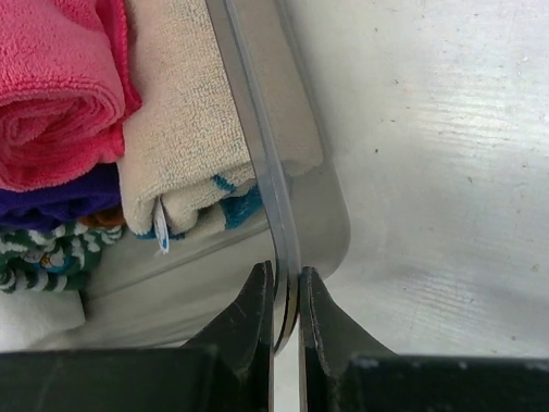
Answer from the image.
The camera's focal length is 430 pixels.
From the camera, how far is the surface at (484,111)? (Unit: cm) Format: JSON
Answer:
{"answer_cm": 17.3}
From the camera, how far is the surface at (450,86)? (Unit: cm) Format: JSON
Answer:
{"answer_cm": 18.1}
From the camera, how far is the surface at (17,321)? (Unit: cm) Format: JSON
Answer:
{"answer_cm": 30.2}
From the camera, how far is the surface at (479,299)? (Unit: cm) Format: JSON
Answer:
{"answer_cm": 17.7}
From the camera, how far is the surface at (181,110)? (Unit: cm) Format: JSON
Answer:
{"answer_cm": 16.5}
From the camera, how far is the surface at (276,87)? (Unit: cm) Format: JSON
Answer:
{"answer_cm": 16.6}
